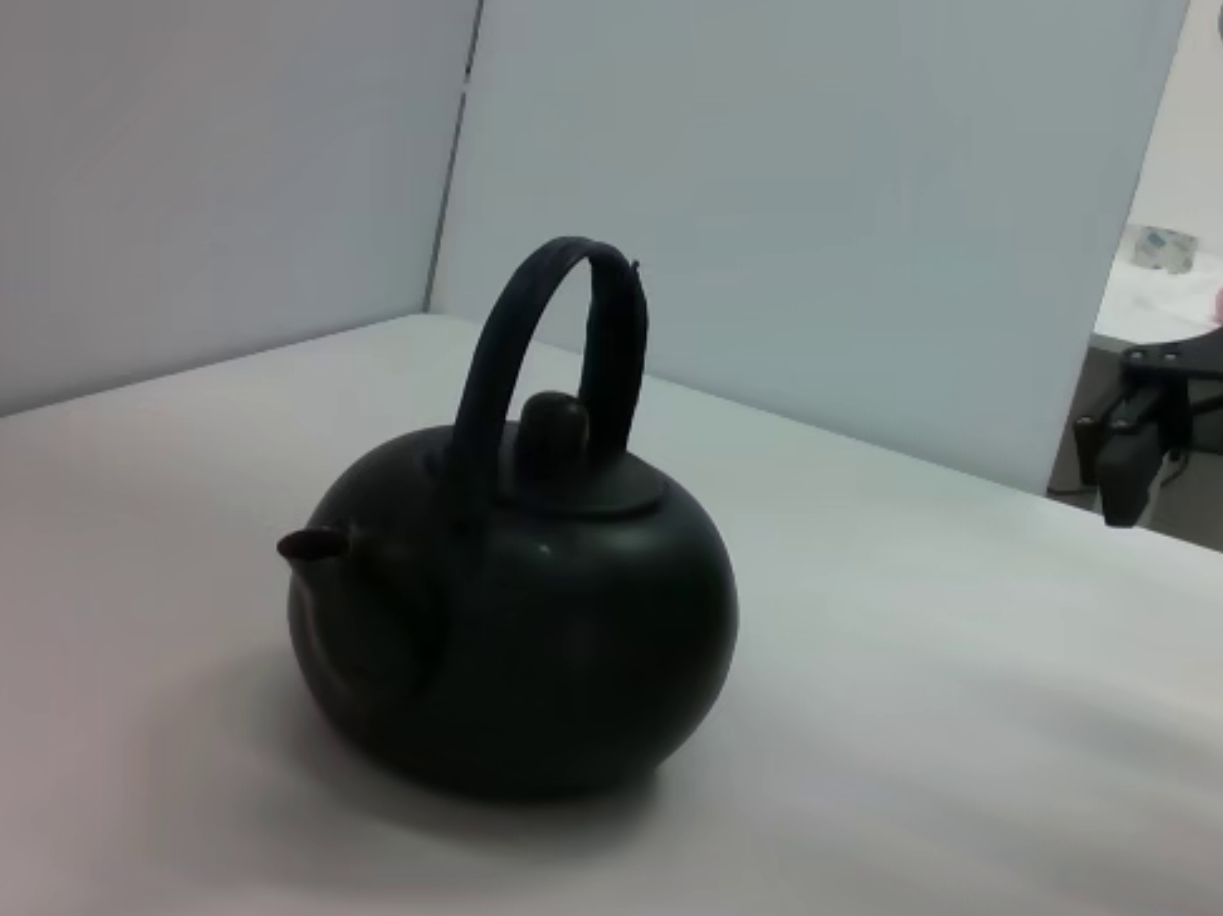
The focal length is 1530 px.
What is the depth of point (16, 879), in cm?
36.4
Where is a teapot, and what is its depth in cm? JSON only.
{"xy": [522, 612], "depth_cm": 40.8}
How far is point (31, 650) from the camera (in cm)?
46.7
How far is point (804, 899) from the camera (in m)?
0.42
